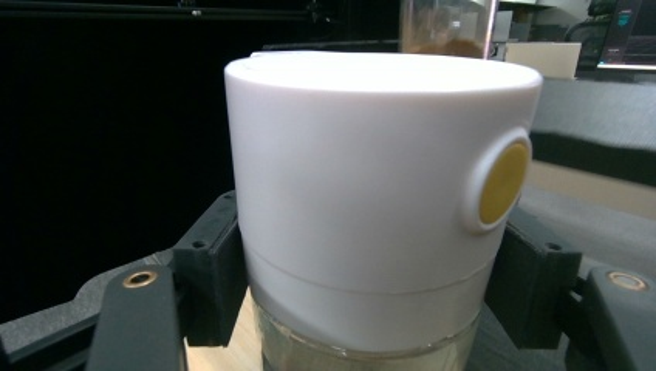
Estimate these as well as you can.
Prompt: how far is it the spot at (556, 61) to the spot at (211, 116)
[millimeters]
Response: It's about 1644 mm.

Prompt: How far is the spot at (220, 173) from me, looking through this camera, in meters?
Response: It's about 1.482 m away.

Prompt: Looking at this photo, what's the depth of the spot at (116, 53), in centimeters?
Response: It's roughly 109.0 cm from the lens.

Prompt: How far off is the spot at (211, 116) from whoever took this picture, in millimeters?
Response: Roughly 1374 mm from the viewpoint.

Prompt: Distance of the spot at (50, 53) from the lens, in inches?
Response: 38.8 in or so.

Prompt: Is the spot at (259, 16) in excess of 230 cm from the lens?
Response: no

